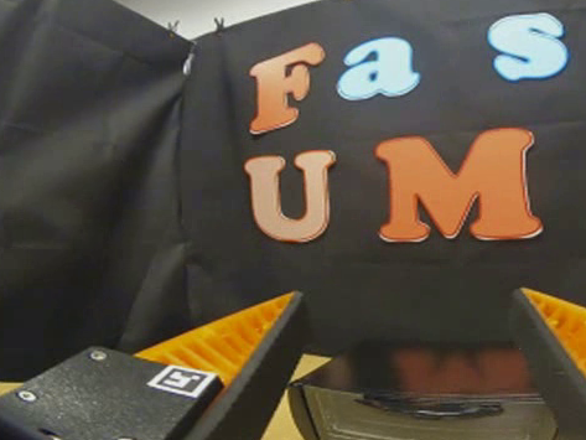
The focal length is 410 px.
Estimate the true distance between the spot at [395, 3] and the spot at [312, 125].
It comes to 50 centimetres.
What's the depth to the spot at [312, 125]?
Somewhere near 115 centimetres.
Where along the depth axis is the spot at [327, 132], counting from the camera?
It's about 112 centimetres away.
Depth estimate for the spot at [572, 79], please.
About 73 centimetres.
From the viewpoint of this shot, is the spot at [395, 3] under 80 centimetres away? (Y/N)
N
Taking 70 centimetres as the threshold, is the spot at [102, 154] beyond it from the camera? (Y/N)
Y
